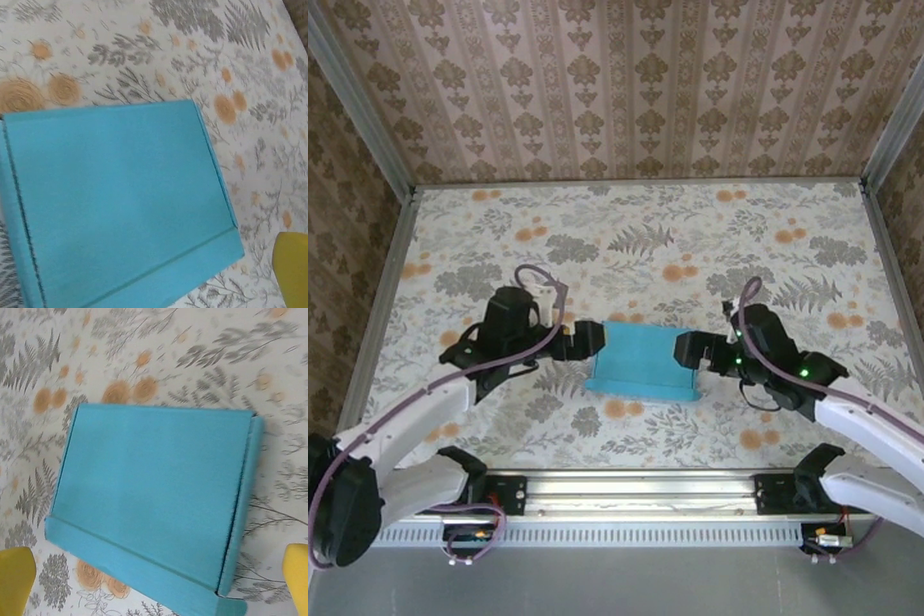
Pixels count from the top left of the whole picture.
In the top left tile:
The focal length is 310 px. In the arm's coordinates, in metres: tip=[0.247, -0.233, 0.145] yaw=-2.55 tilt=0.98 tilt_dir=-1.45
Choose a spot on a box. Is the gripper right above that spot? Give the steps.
Box: pixel (116, 200)
Spot straight below the gripper: (0, 257)
Error right in the picture ≈ 0.071 m
Error up in the picture ≈ 0.038 m
Picture right, in the arm's axes = (cos(yaw), sin(yaw)) = (cos(-2.55), sin(-2.55)) = (-0.830, -0.558)
Picture up, in the arm's axes = (-sin(yaw), cos(yaw)) = (0.558, -0.830)
Move = error right * picture right + error up * picture up = 0.071 * (-0.830, -0.558) + 0.038 * (0.558, -0.830) = (-0.038, -0.071) m
New position = tip + move = (0.247, -0.233) + (-0.038, -0.071) = (0.209, -0.304) m
Distance to move = sqrt((-0.038)^2 + (-0.071)^2) = 0.081 m
Lined up (within 0.02 m)? 0.081 >= 0.02, so no
